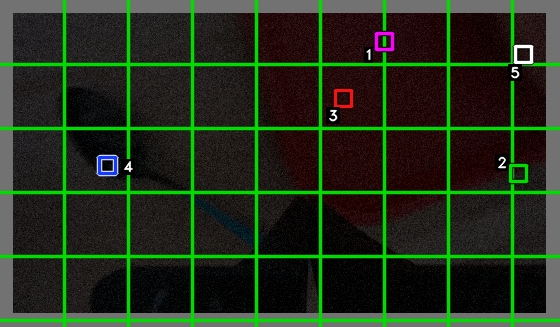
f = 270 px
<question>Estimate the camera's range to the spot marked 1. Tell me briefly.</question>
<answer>Around 19.9 cm.</answer>
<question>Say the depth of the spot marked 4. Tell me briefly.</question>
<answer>Close to 17.0 cm.</answer>
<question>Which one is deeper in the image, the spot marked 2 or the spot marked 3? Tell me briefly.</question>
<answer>Probably the spot marked 2.</answer>
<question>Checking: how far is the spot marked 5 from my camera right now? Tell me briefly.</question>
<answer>Roughly 19.9 cm from the viewpoint.</answer>
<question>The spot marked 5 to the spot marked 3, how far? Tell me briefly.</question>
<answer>Around 13.8 cm.</answer>
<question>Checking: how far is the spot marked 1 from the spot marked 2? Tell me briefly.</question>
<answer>Approximately 17.9 cm.</answer>
